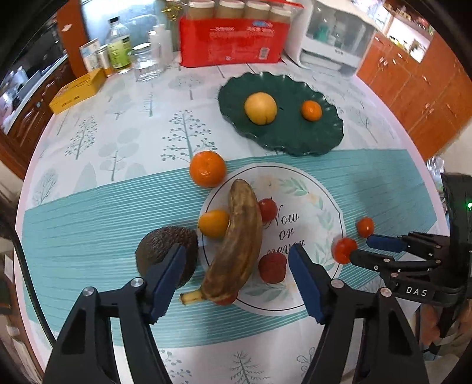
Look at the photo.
Q: A horizontal line sweeps up the photo from the bottom edge. Which of the cherry tomato at [345, 245] or the large yellow-orange fruit at [259, 105] does it touch first? Answer in JSON.
A: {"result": "the cherry tomato"}
Q: Calling sorted(objects, key=lambda o: o.y) on pixel coordinates with y pointing down, which is first, the cherry tomato at [345, 245] or the large yellow-orange fruit at [259, 105]? Answer in JSON.
A: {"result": "the large yellow-orange fruit"}
Q: Should a planner that only sees the right half of the picture be able to grasp the white plate at [309, 219]? Answer in JSON.
A: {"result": "yes"}
Q: A tool is carried from the tangerine at [207, 169] straight over to the cherry tomato at [345, 245]. Does it head left or right in the picture? Answer in JSON.
A: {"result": "right"}
